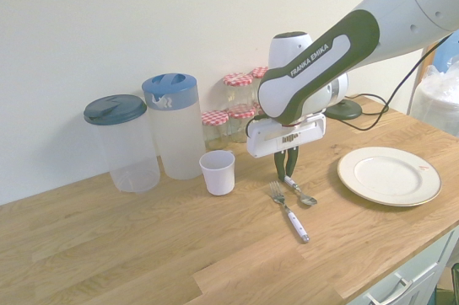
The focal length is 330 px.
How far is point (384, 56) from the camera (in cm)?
44.8
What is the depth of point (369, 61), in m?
0.459
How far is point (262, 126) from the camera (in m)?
0.709
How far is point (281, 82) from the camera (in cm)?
53.9
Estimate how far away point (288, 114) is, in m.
0.559
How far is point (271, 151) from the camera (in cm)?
75.4
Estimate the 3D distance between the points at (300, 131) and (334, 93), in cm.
17.7
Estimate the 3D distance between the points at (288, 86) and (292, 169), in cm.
32.5
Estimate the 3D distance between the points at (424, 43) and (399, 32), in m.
0.043
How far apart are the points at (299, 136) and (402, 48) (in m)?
0.360
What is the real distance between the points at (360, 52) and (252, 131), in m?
0.324
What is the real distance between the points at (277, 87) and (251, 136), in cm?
18.8
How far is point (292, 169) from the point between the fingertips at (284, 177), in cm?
3.1
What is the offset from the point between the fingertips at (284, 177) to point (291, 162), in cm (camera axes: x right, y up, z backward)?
1.5, 3.7, 3.2
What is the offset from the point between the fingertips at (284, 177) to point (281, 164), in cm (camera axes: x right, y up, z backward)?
-1.0, 3.0, 4.5
